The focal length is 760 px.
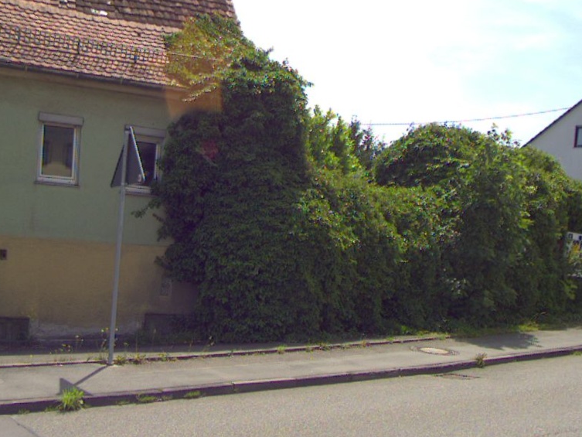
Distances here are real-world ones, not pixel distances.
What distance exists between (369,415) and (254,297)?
18.7ft

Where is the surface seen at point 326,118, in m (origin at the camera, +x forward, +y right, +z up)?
(25.45, 1.06, 3.11)

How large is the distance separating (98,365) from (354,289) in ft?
21.1

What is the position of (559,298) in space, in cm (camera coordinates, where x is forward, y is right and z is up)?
(1954, 644, -190)

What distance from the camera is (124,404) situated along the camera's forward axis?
8103 mm

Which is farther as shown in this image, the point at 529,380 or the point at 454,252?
the point at 454,252

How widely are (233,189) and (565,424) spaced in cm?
744

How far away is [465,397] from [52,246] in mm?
7584

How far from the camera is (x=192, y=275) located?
14.0 metres

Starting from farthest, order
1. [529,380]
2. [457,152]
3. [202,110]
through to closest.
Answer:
1. [457,152]
2. [202,110]
3. [529,380]

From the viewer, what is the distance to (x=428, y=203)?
17005mm

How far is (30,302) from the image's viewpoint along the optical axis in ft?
42.9

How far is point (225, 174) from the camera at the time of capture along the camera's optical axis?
1369 centimetres

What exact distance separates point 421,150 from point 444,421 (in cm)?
1171

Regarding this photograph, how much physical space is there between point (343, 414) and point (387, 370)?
3.12 metres

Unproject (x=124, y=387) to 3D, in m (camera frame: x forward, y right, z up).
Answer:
(8.44, -1.90, -1.85)

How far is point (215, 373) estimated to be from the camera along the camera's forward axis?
376 inches

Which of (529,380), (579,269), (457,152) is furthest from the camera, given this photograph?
(579,269)

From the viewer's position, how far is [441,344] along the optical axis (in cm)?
1357

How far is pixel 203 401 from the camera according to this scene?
8.52 meters

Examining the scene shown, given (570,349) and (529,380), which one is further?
(570,349)

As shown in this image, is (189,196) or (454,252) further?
(454,252)

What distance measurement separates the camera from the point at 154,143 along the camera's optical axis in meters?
14.4
